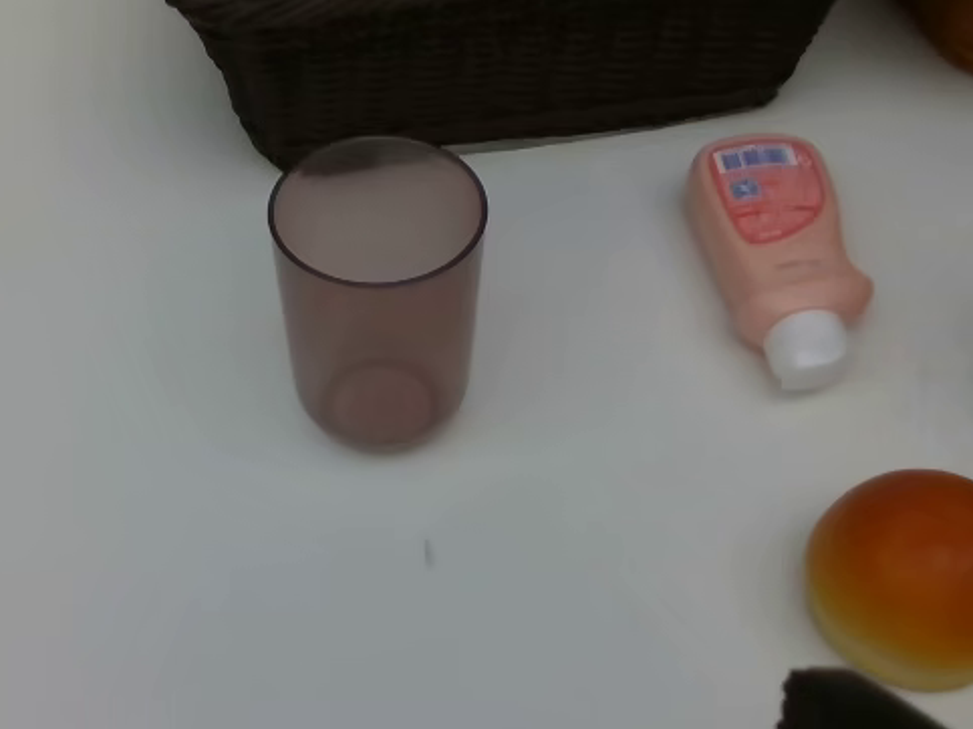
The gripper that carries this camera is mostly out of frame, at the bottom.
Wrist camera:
Question: find the forward offset of the dark basket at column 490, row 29 from the fingertips along the tool axis
Answer: About 38.5 centimetres

Question: find the forward offset of the cup from the fingertips along the tool axis
Answer: About 24.1 centimetres

Question: find the forward offset of the tube from the fingertips along the tool axis
Answer: About 32.9 centimetres

Question: distance left right from fingers to the tube?
Answer: 15.6 centimetres right

Question: The dark basket, relative to the gripper: left side or right side?
Answer: Right

